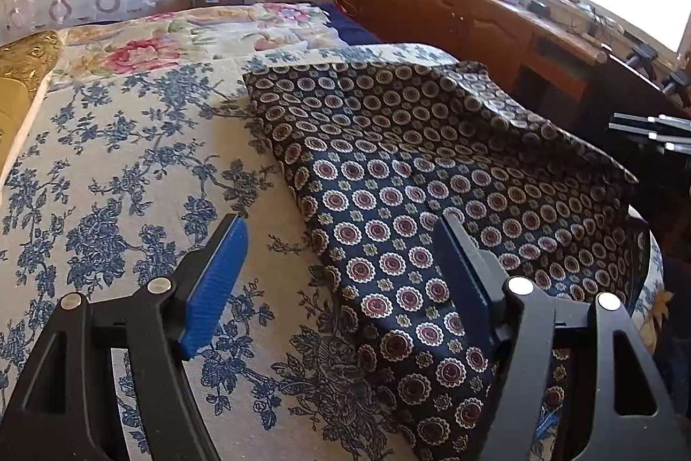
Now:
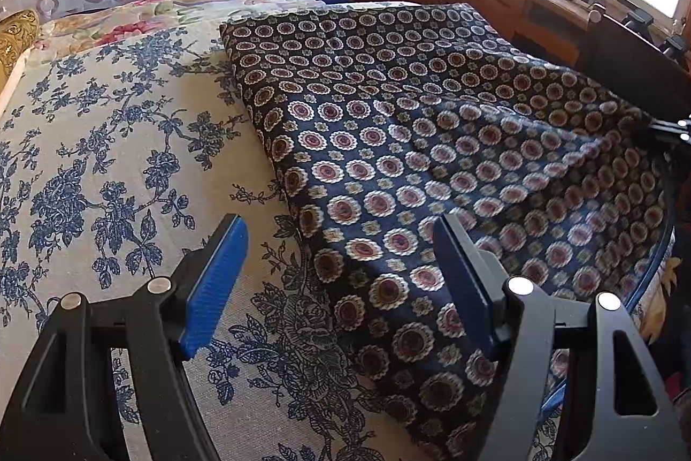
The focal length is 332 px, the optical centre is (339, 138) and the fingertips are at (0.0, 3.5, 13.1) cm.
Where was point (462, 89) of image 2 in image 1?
[473, 154]
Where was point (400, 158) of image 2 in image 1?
[414, 218]
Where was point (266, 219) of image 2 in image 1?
[300, 269]
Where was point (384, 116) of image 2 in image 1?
[401, 178]
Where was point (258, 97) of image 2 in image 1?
[288, 154]
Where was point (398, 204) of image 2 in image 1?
[409, 265]
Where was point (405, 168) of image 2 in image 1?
[419, 228]
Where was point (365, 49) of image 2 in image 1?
[381, 110]
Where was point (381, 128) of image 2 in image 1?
[399, 189]
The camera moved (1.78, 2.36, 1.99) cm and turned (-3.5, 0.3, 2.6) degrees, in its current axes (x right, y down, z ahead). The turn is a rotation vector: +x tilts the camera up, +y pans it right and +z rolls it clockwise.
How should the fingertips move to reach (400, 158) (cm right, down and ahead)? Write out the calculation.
Match in image 1: (414, 218)
Lens distortion: too large to triangulate
Depth ≈ 19.5 cm
Right of the camera = (x − centre x) × depth / focal length = (400 − 339) × 19.5 / 332 = 3.6 cm
Down from the camera = (y − centre y) × depth / focal length = (158 − 138) × 19.5 / 332 = 1.2 cm
From the fingertips = (right, down, depth) − fingertips = (3.6, 1.2, 19.5) − (0.0, 3.5, 13.1) = (3.6, -2.3, 6.4) cm
Would the fingertips close on that exact spot? no
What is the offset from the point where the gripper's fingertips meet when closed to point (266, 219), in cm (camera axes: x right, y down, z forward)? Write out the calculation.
Match in image 1: (300, 269)
Lens distortion: small
With the camera's turn undone = (300, 269) rotated by (3.5, -0.3, -2.6) degrees = (305, 248)
Parallax in x = 305 − 266 = 39 px
Pixels from centre = 305 − 339 = -34 px
Depth = (focal length × move right − pixels from centre × move ahead) / parallax = (332 × 1.78 − (-34) × 1.99) / 39 = (590.96 − (-67.66)) / 39 = 658.62 / 39 = 16.9 cm
Right of the camera ≈ -3.9 cm
Down from the camera ≈ 4.3 cm
From the fingertips = (right, down, depth) − fingertips = (-3.9, 4.3, 16.9) − (0.0, 3.5, 13.1) = (-3.9, 0.8, 3.8) cm
Would the fingertips close on that exact spot? no
